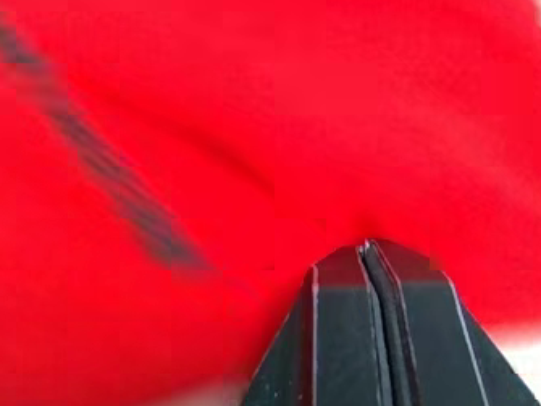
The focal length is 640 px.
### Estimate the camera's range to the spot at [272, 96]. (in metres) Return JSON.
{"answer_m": 0.109}

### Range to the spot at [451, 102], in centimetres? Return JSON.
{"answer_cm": 11.5}

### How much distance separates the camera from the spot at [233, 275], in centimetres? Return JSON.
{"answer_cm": 9.3}

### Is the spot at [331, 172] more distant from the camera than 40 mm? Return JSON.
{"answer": true}

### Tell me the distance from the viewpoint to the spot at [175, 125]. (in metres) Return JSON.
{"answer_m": 0.104}

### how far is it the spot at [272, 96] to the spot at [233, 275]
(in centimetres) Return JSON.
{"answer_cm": 3.3}

